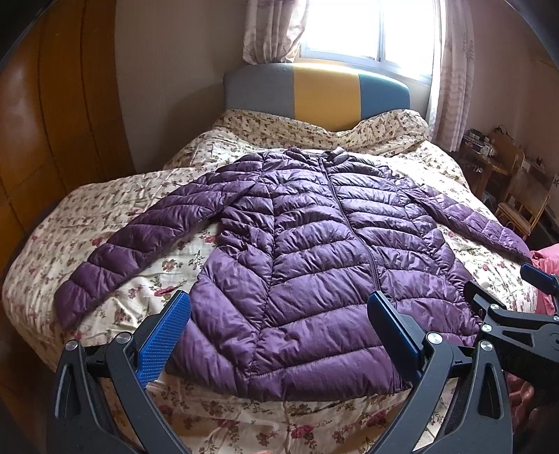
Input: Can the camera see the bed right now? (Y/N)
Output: Y.
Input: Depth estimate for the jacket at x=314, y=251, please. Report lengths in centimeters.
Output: 29.5 cm.
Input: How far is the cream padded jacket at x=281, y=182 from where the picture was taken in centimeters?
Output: I can't spot any cream padded jacket.
